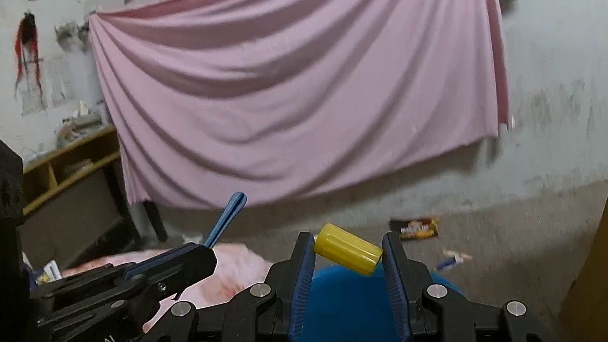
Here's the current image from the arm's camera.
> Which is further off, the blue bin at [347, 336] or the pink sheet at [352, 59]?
The pink sheet
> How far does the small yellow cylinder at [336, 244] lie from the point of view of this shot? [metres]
~0.12 metres
